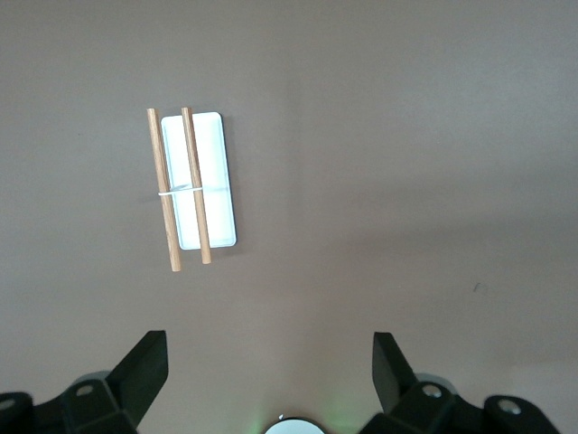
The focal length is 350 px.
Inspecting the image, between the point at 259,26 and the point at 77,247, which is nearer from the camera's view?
the point at 259,26

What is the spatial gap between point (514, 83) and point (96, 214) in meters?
0.788

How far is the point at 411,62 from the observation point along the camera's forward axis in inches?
23.50

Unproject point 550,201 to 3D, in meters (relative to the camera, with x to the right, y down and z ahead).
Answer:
(0.473, -0.036, 0.634)

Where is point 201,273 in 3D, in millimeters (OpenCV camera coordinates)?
(-172, 101, 670)

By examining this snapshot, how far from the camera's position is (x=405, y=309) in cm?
67.5

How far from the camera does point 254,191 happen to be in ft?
2.100

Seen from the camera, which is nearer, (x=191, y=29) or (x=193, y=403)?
(x=191, y=29)

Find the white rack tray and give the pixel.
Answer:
(207, 180)

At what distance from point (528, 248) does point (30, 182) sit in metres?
0.938

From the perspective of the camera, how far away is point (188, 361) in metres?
0.703

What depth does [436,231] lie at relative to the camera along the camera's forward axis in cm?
64.7

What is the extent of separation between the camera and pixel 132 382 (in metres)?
0.120

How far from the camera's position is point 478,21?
0.584 metres

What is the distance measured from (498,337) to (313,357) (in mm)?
366

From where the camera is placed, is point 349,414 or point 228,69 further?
point 349,414

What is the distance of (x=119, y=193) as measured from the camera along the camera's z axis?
0.646m

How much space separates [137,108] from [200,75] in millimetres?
128
